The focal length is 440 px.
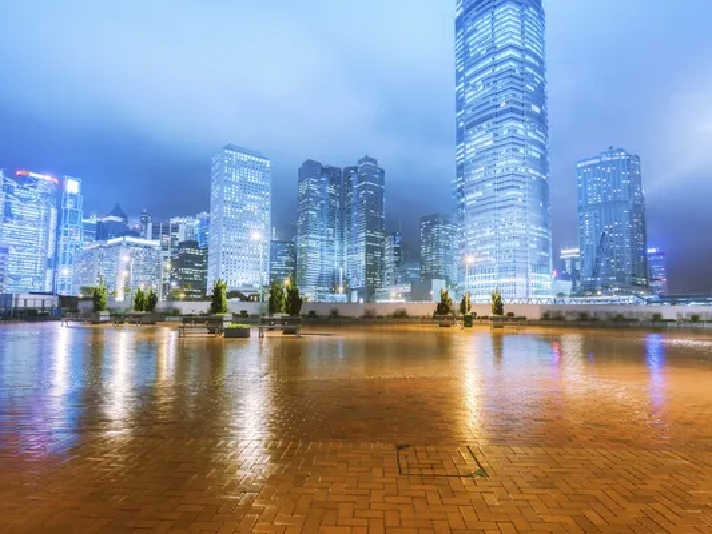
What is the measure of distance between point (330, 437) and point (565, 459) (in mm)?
2521

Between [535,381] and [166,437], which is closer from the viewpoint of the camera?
[166,437]

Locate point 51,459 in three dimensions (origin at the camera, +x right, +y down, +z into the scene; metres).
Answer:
(-3.01, 1.91, 4.34)

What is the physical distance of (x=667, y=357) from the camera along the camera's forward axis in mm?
12997

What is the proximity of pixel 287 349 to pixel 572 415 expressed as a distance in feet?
33.3

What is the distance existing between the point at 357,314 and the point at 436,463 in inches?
1521

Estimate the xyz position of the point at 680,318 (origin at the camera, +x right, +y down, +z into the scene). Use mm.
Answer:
(25911, 4141, 34556)

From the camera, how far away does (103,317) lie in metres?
31.4

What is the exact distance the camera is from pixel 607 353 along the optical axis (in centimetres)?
1400

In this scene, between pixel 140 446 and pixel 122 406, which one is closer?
pixel 140 446

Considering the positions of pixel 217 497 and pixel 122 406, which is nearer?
pixel 217 497

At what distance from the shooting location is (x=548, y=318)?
37.8m

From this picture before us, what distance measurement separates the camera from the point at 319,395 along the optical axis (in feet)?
24.1

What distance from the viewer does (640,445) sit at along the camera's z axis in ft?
16.0

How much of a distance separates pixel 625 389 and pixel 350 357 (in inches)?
274

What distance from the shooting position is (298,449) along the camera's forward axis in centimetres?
466

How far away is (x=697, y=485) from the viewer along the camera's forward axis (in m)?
3.79

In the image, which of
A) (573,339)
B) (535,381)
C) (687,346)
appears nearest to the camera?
(535,381)

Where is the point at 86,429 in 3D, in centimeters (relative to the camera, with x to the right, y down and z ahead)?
(-330, 199, 537)

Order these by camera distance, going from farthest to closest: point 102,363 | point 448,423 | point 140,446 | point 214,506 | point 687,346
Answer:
point 687,346 > point 102,363 > point 448,423 > point 140,446 > point 214,506

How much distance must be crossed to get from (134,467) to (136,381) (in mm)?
4937

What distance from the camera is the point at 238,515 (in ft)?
10.5

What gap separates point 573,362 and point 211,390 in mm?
9321
